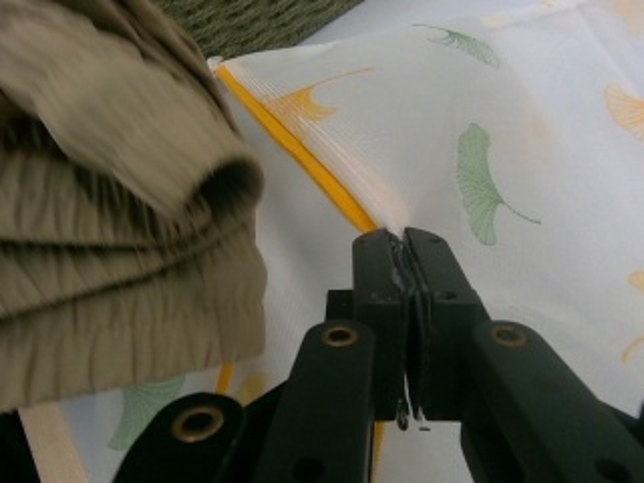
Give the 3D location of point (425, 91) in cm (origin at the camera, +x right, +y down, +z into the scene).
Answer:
(6.6, -9.5, 27.3)

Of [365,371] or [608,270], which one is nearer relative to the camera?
[365,371]

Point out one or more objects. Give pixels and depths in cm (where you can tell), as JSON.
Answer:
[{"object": "cloth", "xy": [556, 151], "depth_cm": 23.6}, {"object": "garment", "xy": [85, 202]}]

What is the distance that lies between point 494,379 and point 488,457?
0.013 meters

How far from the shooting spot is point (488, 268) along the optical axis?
8.47 inches

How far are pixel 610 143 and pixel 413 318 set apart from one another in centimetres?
21.9

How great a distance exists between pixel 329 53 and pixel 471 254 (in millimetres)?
175

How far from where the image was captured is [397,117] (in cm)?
26.8

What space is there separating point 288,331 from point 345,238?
0.058 m

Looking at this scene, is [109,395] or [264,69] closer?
[109,395]

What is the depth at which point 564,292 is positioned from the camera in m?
0.202

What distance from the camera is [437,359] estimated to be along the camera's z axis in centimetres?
7.8

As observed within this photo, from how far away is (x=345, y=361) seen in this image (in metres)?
0.066

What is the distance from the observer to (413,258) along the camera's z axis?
100 mm

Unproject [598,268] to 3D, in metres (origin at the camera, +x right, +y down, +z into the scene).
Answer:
(0.136, 0.013, 0.204)

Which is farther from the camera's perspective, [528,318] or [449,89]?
[449,89]

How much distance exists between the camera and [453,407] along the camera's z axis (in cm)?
7.8

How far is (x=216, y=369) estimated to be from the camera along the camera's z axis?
8.78 inches
